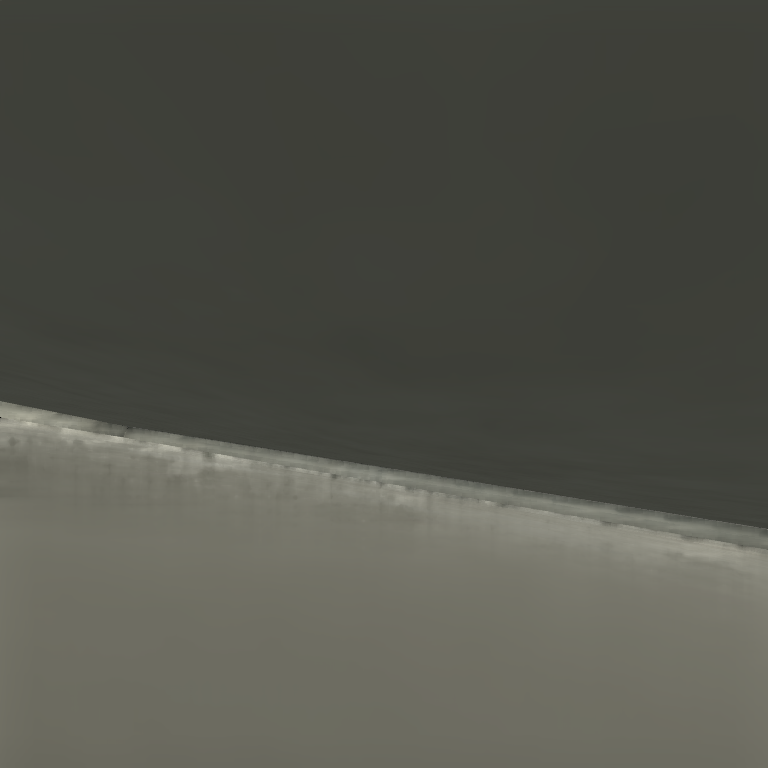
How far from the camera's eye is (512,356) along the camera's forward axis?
170 millimetres

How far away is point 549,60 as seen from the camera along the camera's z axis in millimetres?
55

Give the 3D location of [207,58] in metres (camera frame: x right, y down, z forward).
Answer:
(-0.038, -0.071, 0.063)

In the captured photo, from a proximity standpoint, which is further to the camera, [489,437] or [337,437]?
[337,437]

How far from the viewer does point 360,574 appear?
0.063 meters

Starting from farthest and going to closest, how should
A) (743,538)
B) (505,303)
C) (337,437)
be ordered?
1. (743,538)
2. (337,437)
3. (505,303)

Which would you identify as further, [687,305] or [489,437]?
[489,437]

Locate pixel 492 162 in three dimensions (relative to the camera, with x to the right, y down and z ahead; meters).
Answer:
(0.028, -0.056, 0.073)

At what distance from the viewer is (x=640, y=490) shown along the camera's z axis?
74.1 cm

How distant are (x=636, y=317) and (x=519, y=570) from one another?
110 millimetres

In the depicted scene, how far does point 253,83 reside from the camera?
6.6 centimetres

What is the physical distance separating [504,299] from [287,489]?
21.2 cm

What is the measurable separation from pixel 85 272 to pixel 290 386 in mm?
183

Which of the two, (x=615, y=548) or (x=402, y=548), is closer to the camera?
(x=402, y=548)

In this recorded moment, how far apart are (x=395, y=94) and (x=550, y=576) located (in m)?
0.137

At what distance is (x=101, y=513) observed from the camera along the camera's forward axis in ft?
0.248

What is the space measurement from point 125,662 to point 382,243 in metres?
0.112

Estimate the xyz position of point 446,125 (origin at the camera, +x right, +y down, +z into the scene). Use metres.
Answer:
(0.015, -0.060, 0.068)

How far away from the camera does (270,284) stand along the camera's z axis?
0.461ft

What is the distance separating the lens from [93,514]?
0.241 feet

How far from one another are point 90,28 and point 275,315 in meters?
0.114

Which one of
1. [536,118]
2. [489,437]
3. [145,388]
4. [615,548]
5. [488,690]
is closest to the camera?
[488,690]

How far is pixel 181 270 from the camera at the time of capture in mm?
141
